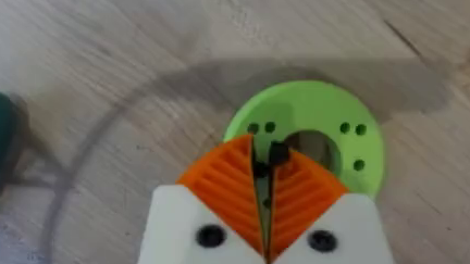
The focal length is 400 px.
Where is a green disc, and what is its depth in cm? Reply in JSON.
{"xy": [300, 105], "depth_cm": 19.8}
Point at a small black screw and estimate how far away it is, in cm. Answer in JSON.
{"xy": [322, 240], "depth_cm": 14.1}
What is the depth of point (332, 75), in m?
0.226
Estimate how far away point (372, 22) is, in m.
0.223
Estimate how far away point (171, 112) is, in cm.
22.3
